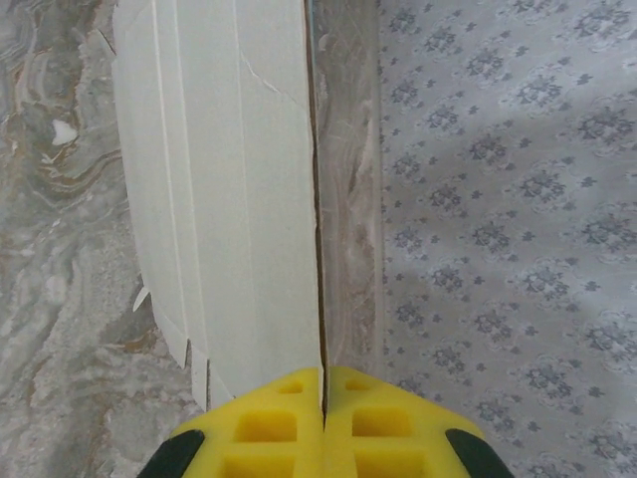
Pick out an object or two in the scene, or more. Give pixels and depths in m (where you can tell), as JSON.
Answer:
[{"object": "paper box", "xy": [225, 188]}, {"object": "marbled worktop", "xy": [60, 299], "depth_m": 0.325}]

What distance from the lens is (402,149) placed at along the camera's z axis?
0.61 meters

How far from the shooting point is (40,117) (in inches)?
12.59

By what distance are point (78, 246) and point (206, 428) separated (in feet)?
1.09

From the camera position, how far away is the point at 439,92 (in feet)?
1.86

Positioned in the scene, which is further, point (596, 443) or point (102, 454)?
point (596, 443)

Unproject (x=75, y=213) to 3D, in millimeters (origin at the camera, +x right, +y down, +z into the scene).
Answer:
(-212, -22, 334)

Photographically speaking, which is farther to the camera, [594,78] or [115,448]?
[594,78]

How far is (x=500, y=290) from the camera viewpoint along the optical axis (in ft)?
1.65

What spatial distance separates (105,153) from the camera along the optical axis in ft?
1.16

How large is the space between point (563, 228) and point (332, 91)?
348 mm

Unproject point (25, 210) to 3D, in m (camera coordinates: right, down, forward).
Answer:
(-0.238, -0.023, 0.311)

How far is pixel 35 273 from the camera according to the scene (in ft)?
1.03

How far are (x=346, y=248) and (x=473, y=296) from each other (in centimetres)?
18.5

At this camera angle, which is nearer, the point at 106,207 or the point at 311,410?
the point at 311,410

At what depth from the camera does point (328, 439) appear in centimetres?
6.1

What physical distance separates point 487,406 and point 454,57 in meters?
0.48

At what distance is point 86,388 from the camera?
1.102 feet
